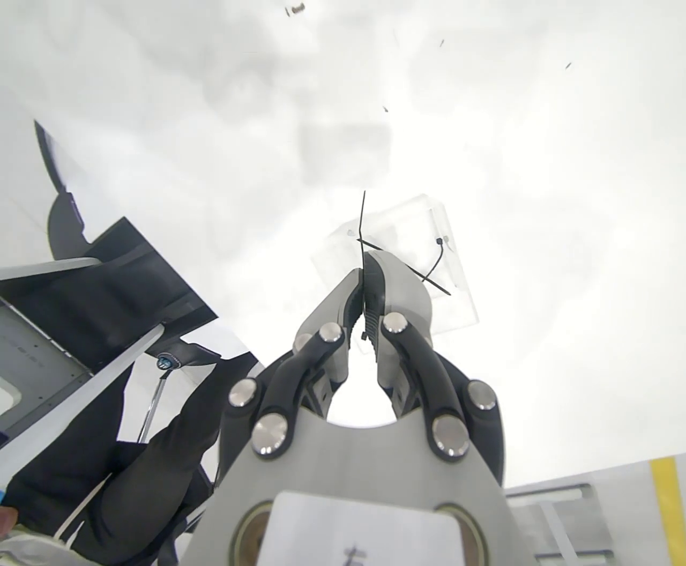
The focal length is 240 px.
Comparing pixel (402, 381) and pixel (641, 121), the smaller distance from the camera belongs to pixel (402, 381).
In the comparison between pixel (242, 77) and pixel (157, 184), the closer to the camera is pixel (242, 77).
The distance from the camera to pixel (553, 338) is 21.4 centimeters.
Taking depth into account, pixel (157, 184) and pixel (530, 458) are 47.1 centimeters apart.
In this image, the depth of pixel (530, 458) is roughly 27.8 centimeters.
Measured from the camera, pixel (150, 281) is 55.3 centimeters away.
